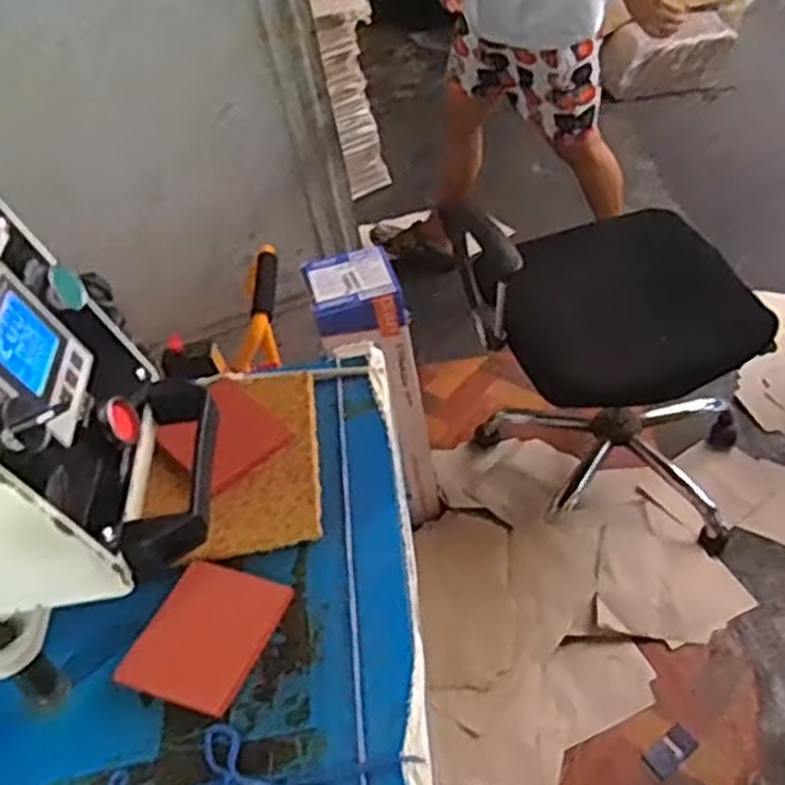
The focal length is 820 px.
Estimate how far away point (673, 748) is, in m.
1.461
